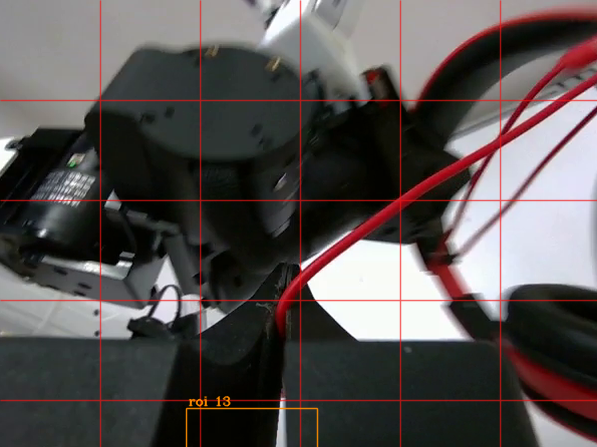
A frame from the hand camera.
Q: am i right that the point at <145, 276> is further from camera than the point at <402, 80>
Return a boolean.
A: False
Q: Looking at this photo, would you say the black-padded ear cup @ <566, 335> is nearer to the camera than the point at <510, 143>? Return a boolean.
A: True
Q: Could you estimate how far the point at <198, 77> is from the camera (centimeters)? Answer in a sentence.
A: The depth is 14.5 cm.
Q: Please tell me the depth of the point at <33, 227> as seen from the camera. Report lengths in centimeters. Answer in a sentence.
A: Its depth is about 16.1 cm.
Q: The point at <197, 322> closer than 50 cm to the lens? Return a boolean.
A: False
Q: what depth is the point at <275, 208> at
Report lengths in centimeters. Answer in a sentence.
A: That's 16.1 cm.
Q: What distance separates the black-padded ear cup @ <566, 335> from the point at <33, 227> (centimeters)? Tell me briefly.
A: roughly 21.9 cm
